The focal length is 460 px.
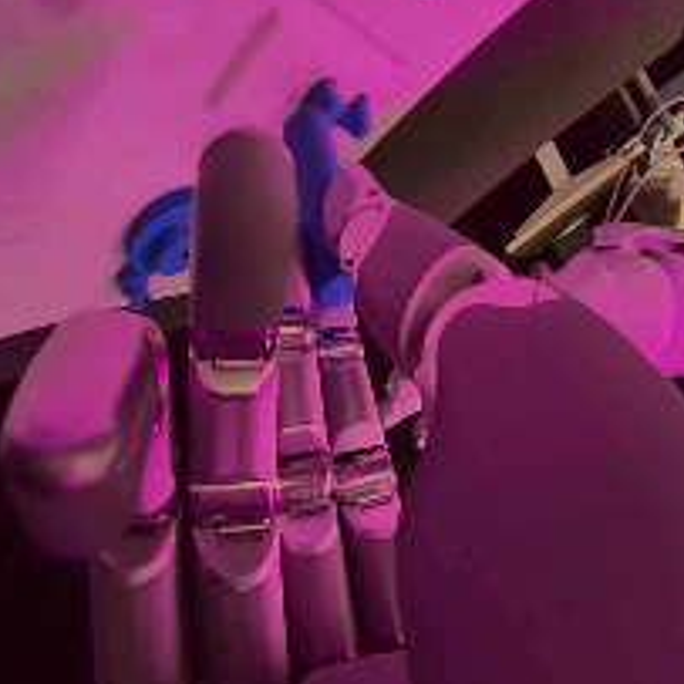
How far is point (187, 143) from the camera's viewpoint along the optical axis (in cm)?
22.9

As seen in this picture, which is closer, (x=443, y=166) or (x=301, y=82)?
(x=301, y=82)

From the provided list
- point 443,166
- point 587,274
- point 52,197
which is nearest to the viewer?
point 52,197

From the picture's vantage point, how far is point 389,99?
0.306 metres

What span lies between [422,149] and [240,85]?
26.2 cm

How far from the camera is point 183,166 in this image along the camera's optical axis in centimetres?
24.2

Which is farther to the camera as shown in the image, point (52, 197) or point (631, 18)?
point (631, 18)

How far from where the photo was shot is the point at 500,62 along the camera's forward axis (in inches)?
13.79

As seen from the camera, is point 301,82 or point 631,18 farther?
point 631,18

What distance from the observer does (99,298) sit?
28.5 centimetres

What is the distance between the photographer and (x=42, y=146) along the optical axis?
0.168m

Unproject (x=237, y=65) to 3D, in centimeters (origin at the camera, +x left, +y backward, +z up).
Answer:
(5.3, -20.3, 10.5)

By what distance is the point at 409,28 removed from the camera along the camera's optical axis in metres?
0.243

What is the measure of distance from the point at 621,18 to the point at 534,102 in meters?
0.129

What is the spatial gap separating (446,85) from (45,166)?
291mm

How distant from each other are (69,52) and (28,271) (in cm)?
11.5

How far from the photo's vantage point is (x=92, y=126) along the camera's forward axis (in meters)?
0.179

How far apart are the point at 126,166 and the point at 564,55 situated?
1.355ft

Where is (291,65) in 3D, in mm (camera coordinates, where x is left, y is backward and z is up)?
(29, -223, 114)

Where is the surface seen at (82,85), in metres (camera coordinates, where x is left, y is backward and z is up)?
(0.106, -0.159, 0.081)

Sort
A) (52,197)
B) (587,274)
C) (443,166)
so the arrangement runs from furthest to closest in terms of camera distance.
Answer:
(443,166) → (587,274) → (52,197)

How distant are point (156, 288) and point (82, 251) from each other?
80 millimetres

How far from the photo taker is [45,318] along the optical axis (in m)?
0.260
